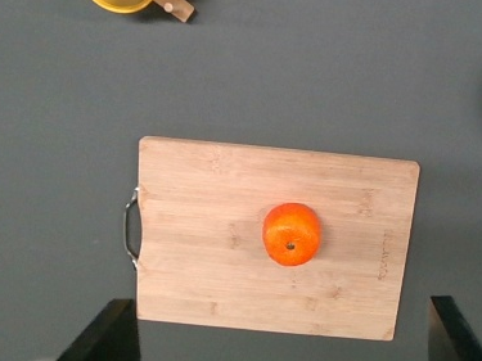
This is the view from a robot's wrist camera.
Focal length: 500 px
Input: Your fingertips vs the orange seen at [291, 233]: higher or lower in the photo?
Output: Lower.
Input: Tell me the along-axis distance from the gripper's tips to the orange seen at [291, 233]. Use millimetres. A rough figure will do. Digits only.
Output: 382
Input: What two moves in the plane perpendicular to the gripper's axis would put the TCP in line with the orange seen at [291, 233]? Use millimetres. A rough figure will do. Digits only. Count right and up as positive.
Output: -18, -73
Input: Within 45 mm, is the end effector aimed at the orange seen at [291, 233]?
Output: Nope.
